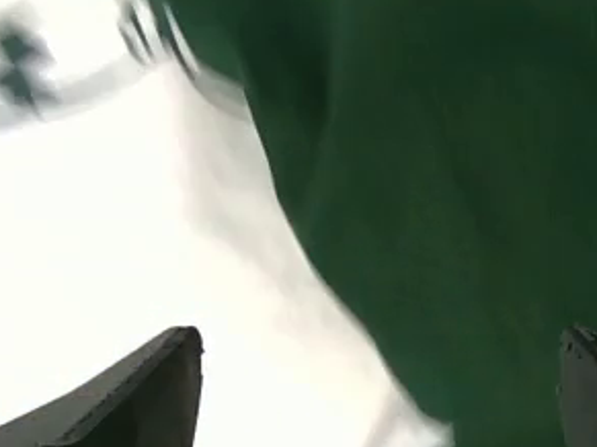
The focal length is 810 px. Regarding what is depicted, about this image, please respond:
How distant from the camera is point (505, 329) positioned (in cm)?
22.4

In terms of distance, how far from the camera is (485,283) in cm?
22.3

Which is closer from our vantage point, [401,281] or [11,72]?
[401,281]

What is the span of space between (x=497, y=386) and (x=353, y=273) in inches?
2.08

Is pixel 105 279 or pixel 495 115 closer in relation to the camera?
pixel 495 115

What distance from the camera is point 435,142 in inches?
8.71

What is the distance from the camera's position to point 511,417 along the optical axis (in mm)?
230

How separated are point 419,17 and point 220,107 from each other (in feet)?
0.265

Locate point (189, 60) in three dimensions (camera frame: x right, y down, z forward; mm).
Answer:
(-35, -54, 272)

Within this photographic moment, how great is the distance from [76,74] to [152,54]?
27mm

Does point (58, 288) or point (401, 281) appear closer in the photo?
point (401, 281)

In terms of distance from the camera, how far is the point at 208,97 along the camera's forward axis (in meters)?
0.272

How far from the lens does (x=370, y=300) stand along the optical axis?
0.229 m

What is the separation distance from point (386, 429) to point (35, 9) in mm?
185

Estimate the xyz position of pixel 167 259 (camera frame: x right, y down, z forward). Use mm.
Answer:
(-44, 12, 278)

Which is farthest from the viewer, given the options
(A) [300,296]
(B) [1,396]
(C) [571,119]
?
(B) [1,396]

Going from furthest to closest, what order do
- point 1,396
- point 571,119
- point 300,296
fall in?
point 1,396 → point 300,296 → point 571,119

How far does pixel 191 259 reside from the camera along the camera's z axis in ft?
0.908

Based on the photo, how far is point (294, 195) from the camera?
23.5cm

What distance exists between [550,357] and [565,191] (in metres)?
0.048

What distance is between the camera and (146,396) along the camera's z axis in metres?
0.119

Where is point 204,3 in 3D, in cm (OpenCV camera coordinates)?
(-2.7, -6.4, 23.9)

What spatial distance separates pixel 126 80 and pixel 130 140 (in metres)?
0.020
